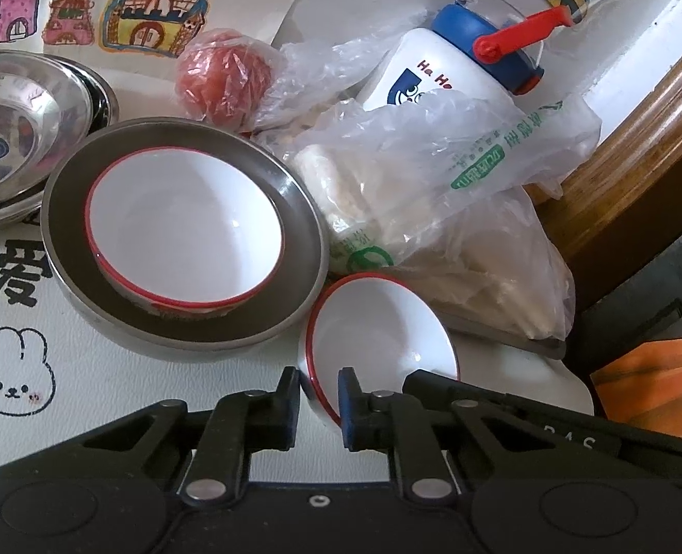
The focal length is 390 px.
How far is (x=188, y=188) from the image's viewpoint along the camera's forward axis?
16.5 centimetres

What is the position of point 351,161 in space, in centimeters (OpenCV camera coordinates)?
(0.6, -6.0, 19.2)

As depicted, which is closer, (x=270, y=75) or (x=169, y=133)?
(x=169, y=133)

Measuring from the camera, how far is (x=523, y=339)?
28.7 centimetres

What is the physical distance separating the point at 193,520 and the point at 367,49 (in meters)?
0.297

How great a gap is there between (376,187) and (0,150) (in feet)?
0.717

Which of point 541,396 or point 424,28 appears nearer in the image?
point 424,28

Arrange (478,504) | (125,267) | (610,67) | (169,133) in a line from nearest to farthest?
(478,504) < (125,267) < (169,133) < (610,67)

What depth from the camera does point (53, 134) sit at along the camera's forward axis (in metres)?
0.164

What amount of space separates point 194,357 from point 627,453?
146 mm

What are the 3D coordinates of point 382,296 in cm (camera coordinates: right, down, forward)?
(2.0, 0.9, 18.8)

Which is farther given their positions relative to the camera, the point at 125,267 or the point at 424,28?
the point at 424,28

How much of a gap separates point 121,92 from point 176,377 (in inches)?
8.70

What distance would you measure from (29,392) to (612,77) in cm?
58.2

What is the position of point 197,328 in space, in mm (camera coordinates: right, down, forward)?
(-51, 18, 130)

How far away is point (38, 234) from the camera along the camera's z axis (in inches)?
5.84

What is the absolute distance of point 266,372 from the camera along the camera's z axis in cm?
18.0

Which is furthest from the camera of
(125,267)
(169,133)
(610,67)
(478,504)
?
(610,67)

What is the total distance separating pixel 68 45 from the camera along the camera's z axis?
0.693ft

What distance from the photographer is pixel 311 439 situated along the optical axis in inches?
6.72

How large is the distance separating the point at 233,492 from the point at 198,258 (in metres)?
0.110

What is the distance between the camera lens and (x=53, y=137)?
0.536 ft

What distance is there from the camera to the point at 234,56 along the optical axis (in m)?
0.215
